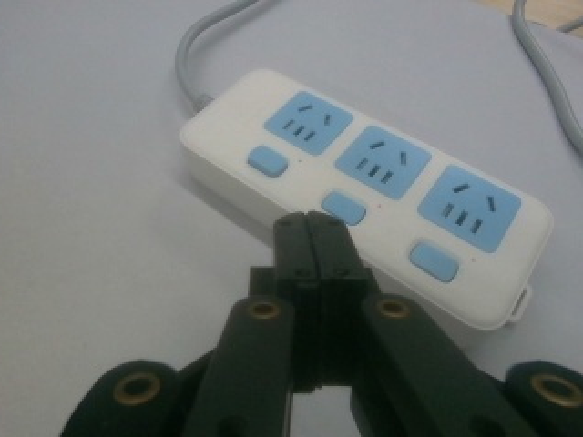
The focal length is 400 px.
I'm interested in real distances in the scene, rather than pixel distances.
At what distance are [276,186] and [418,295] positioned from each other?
75 mm

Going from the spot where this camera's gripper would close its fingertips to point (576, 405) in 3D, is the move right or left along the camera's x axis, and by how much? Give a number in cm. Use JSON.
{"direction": "right", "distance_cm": 3.5}

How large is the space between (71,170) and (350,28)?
8.49 inches

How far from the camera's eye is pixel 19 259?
189 millimetres

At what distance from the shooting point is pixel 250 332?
0.066 meters

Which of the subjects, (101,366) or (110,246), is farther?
(110,246)

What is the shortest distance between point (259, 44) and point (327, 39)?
0.049 m

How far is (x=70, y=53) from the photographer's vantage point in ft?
0.898

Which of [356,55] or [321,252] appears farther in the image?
[356,55]

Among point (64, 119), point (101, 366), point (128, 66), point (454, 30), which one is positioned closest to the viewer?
point (101, 366)

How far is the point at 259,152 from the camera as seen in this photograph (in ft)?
0.608

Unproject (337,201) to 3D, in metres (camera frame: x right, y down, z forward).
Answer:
(0.020, -0.007, 0.174)

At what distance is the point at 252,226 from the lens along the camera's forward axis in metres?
0.201

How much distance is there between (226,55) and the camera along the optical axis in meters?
0.274

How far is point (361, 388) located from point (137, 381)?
41mm

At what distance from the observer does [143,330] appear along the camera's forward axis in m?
0.171

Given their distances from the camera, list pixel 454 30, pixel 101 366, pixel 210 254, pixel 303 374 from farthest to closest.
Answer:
pixel 454 30 → pixel 210 254 → pixel 101 366 → pixel 303 374

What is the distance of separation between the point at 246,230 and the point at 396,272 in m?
0.078

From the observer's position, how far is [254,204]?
188 millimetres

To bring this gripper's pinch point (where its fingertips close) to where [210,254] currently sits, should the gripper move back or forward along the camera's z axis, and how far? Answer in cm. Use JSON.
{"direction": "forward", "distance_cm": 8.0}

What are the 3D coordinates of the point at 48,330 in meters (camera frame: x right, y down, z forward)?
(-0.109, 0.050, 0.170)

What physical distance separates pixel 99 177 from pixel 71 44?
5.23 inches

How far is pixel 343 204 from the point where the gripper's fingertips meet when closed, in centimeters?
6.4

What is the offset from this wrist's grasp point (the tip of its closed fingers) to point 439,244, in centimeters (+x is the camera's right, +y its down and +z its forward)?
(5.7, 0.4, 5.0)

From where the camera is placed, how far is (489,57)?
27.7cm

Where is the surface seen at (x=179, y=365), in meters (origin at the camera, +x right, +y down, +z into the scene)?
(-0.047, 0.062, 0.164)

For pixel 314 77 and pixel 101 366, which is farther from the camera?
pixel 314 77
